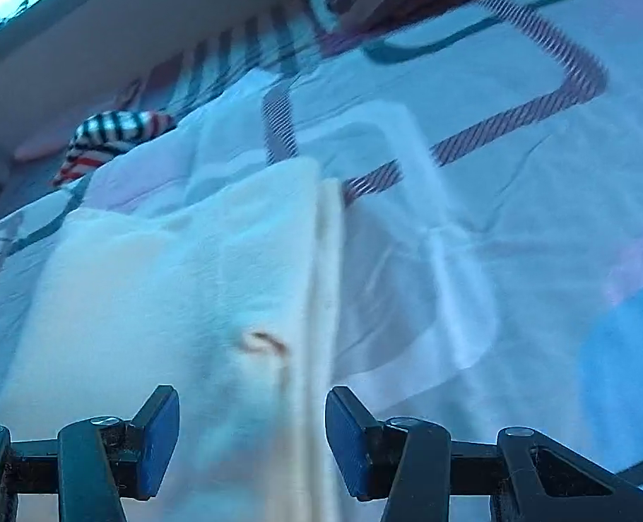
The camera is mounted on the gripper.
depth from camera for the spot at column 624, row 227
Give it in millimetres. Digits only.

216

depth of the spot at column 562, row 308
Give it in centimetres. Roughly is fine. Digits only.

20

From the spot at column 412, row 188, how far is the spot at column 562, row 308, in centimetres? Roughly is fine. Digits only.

12

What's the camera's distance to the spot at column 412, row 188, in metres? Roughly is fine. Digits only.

0.30

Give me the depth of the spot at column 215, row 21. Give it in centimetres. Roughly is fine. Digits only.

179

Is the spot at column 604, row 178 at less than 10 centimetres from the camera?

no

